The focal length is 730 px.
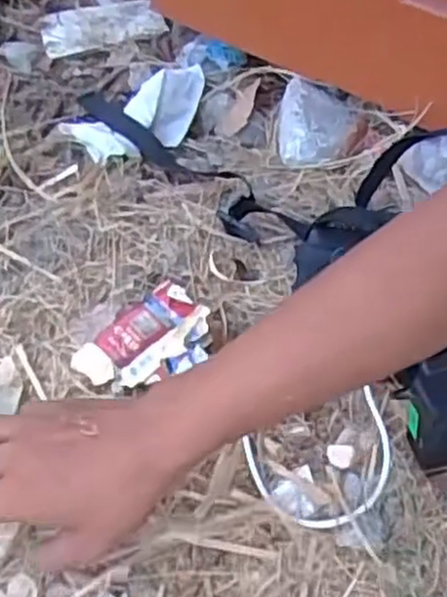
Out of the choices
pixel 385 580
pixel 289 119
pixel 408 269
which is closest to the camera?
pixel 408 269

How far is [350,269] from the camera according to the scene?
14.71 inches

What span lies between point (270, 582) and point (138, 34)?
66.8 centimetres

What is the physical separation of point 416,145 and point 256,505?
35.1 centimetres

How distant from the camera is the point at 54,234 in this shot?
26.05 inches

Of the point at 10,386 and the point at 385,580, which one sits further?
the point at 10,386

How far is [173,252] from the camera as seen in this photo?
2.097 ft

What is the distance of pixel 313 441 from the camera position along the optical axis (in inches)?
20.30

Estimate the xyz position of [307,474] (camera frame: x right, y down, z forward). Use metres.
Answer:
(0.059, 0.118, 0.496)

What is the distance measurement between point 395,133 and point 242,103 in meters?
0.184

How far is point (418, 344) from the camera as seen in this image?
1.207 ft

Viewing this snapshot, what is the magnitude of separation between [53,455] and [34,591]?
10.1 cm

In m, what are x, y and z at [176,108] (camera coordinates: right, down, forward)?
(-0.048, -0.202, 0.773)

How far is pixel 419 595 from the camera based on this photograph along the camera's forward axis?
433mm

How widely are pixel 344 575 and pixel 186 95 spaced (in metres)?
0.524

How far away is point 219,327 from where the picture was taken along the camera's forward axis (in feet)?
1.933

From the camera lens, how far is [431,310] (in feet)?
1.154

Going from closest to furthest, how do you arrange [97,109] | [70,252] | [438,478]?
[438,478] < [70,252] < [97,109]

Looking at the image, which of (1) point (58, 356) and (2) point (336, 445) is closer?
(2) point (336, 445)

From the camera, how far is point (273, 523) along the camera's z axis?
1.579 ft

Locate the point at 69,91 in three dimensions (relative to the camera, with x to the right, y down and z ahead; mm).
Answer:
(-171, -237, 845)

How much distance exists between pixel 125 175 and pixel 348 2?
31.8 centimetres
